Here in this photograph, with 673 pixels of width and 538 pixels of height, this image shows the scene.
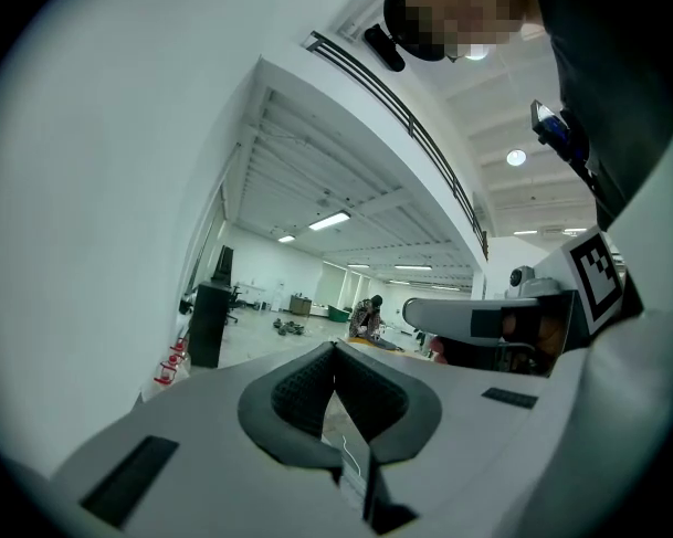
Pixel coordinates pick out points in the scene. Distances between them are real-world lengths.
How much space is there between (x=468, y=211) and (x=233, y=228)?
6700 mm

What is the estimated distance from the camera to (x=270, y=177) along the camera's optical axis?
2.436m

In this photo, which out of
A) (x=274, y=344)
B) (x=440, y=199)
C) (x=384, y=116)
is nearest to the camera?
(x=384, y=116)

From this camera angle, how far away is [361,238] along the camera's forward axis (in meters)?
4.314

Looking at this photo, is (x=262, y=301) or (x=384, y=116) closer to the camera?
(x=384, y=116)

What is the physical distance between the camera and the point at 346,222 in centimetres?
359.9

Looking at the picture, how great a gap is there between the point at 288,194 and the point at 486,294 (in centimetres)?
578.8

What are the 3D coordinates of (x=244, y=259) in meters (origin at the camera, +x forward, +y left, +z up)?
(5.124, 3.055, 0.320)

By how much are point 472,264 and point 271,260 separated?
597.0 cm

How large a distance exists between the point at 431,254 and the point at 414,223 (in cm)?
178.3

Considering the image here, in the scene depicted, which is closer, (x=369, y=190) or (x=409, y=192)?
(x=409, y=192)

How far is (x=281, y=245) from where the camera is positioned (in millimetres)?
5797

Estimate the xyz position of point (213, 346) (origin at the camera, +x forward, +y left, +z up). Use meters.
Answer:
(1.706, 1.528, -0.986)

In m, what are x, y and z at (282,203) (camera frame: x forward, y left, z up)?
(3.373, 1.175, 1.419)

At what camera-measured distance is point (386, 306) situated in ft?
24.381

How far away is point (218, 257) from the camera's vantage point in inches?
174.83

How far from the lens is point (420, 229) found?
299.1 cm

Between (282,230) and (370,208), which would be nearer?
(370,208)

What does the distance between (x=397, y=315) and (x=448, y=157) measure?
20.564 ft

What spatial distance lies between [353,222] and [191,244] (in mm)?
2903

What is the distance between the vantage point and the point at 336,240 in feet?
16.400

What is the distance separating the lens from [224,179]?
6.566ft

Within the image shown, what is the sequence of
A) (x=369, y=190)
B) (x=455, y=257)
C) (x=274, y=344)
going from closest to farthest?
(x=369, y=190)
(x=274, y=344)
(x=455, y=257)
